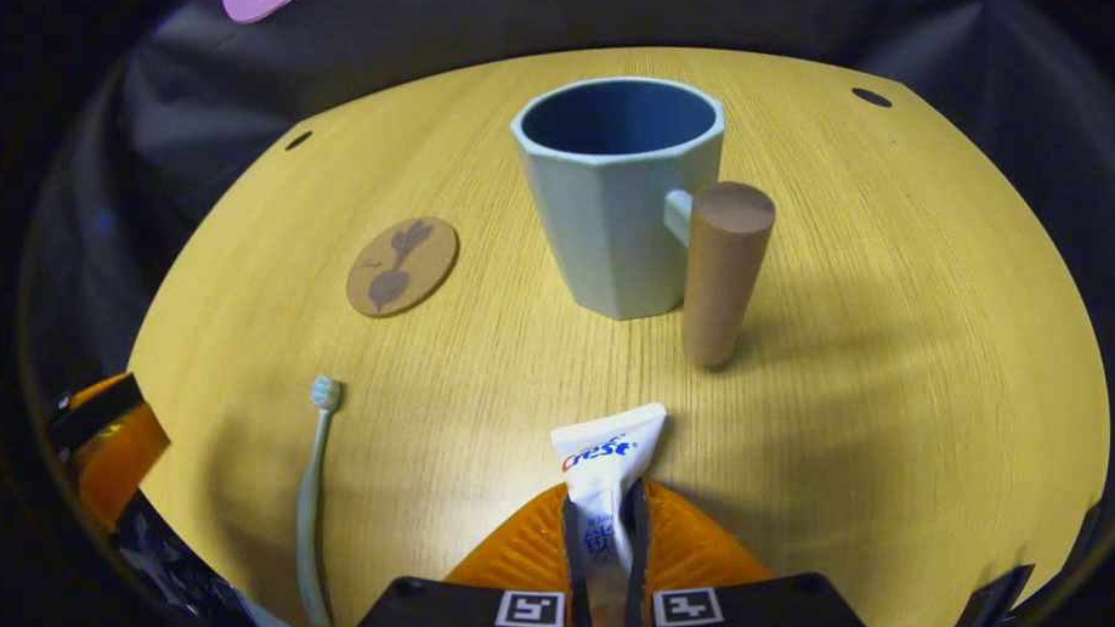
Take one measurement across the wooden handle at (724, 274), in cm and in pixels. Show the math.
Actual span ≈ 1.9 cm
Endpoints: (688, 271), (756, 278)
Apparent span = √((756 - 688)² + (278 - 271)²) = 68 px
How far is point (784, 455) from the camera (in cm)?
14.2
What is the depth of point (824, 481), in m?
0.133
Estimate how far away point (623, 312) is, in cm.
17.8
